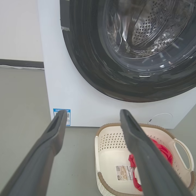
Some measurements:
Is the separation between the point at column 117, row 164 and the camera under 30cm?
No.

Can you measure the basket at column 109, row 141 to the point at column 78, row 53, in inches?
14.1in.

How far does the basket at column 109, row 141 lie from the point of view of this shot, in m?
0.529m.

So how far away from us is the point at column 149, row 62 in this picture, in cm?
41.8cm.

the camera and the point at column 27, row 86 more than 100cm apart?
No.

